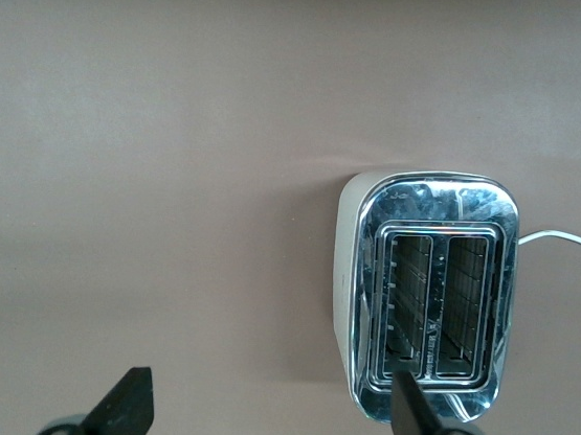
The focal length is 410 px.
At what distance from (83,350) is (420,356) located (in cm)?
45.4

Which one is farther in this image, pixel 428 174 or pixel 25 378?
pixel 25 378

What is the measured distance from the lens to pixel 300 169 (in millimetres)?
529

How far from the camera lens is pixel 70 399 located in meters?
0.572

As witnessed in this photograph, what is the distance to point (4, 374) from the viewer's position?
56.7 cm

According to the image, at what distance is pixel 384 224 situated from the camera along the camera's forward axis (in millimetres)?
358

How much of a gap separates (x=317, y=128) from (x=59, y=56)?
332mm

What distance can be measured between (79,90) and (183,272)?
0.265m

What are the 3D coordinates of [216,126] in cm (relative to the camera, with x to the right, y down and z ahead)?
(-9.4, -11.6, 52.2)

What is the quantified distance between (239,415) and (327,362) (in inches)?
5.93

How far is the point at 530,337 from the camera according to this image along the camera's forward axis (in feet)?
1.830

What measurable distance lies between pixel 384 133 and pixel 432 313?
0.250 metres

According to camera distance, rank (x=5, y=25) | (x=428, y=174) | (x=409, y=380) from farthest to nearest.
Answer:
(x=5, y=25)
(x=428, y=174)
(x=409, y=380)

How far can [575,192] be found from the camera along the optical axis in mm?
531

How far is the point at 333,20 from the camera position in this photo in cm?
50.6

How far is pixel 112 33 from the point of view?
509 millimetres

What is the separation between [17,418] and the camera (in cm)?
57.5

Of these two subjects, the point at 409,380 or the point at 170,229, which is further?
the point at 170,229

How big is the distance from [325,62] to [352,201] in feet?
0.669

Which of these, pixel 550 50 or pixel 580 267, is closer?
pixel 550 50

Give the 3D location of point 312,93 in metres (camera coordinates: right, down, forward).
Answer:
(0.028, -0.157, 0.517)

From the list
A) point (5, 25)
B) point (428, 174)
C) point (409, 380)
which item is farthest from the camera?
point (5, 25)

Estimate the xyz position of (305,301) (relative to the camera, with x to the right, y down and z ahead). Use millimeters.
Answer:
(20, 116, 553)
